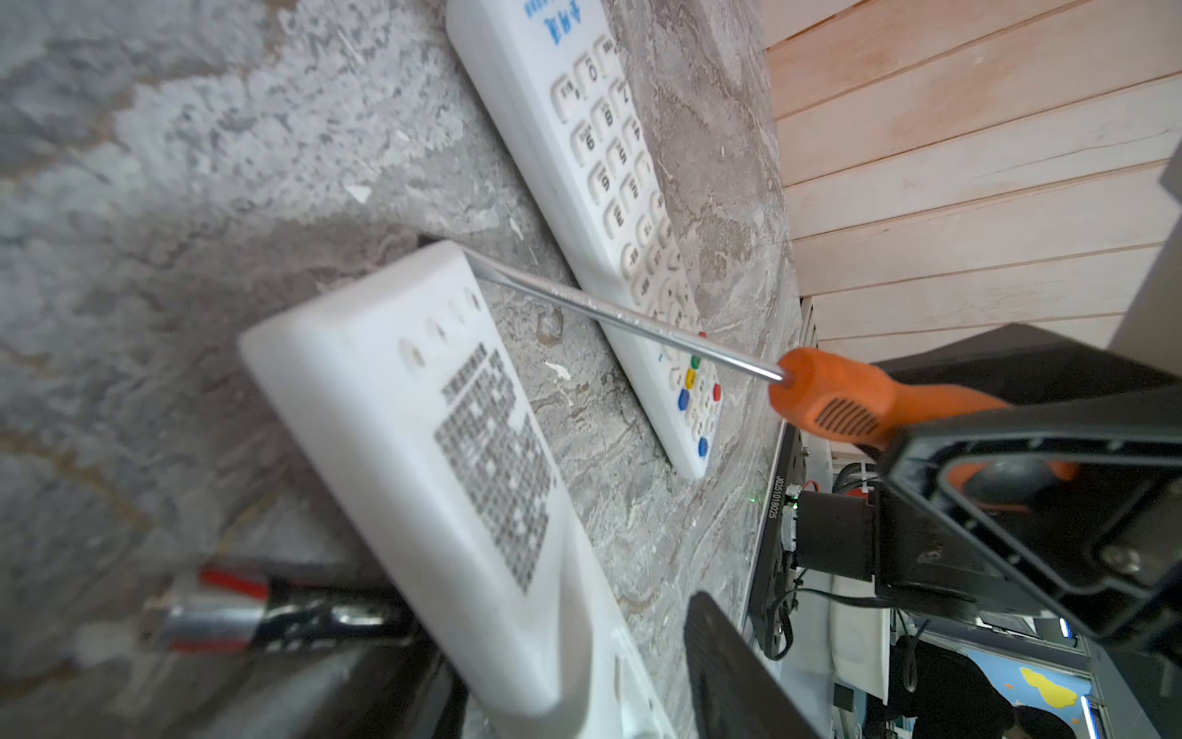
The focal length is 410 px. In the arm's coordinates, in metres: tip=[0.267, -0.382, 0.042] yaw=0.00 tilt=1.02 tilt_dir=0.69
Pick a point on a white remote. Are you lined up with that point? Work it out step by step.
White remote: at (535, 50)
Going straight down, the gripper lands at: (493, 593)
Gap right in the picture ≈ -0.016 m, ignoring height (the point only appears right of the landing spot because of the viewpoint)
Gap up in the picture ≈ 0.121 m
Picture right, in the arm's axes = (cos(yaw), sin(yaw)) = (cos(0.00), sin(0.00)) = (1.000, 0.000)
Picture up, in the arm's axes = (-sin(yaw), cos(yaw)) = (0.000, 1.000)
Move = gap right · picture right + gap up · picture up = -0.016 · (1.000, 0.000) + 0.121 · (0.000, 1.000) = (-0.016, 0.121) m
Goal = tip + move = (0.267, -0.382) + (-0.016, 0.121) = (0.251, -0.261) m
Distance to move = √((-0.016)² + 0.121²) = 0.122 m
Lined up (within 0.02 m)? 0.122 ≥ 0.02, so no
